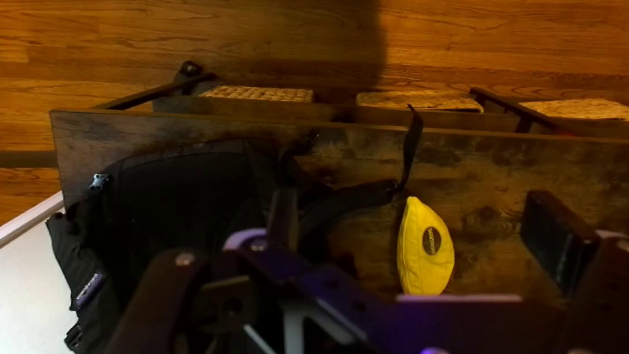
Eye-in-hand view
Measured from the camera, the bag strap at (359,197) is 63 cm away.
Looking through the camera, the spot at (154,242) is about 62 cm away.
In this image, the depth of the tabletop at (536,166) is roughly 65 cm.
